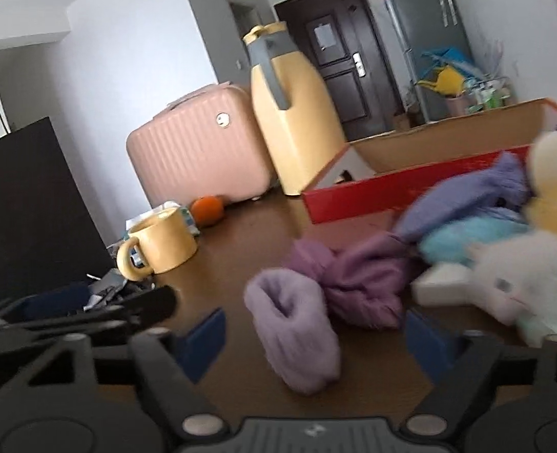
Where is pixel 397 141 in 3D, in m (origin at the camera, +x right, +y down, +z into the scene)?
(0.183, -0.133, 0.563)

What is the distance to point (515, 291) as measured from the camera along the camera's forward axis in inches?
7.61

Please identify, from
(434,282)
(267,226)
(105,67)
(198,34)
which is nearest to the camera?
(434,282)

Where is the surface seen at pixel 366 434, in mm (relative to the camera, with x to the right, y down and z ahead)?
(13, 33, 53)

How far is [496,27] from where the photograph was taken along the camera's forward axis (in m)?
1.66

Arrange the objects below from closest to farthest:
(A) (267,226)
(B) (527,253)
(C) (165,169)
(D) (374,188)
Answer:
(B) (527,253), (D) (374,188), (A) (267,226), (C) (165,169)

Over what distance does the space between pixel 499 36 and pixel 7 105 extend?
5.00 m

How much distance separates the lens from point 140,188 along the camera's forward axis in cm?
349.2

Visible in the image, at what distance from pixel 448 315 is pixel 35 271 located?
23.53 inches

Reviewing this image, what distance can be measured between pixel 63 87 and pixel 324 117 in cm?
374.2

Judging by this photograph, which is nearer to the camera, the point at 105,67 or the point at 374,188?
the point at 374,188

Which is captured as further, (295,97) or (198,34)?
(198,34)

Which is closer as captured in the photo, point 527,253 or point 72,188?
point 527,253

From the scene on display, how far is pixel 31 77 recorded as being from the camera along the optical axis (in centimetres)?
336.7

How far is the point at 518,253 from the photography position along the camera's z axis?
203mm

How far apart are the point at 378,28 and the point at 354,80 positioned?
76.0 cm

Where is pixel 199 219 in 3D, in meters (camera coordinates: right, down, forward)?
(-0.151, -0.014, 0.714)

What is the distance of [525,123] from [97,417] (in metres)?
0.60

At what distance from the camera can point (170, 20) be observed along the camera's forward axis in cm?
271.3

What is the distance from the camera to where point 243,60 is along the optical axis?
340.6 cm

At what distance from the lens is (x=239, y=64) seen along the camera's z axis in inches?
130.75

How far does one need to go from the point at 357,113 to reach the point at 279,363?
4.88 metres

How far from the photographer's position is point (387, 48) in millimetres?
4230
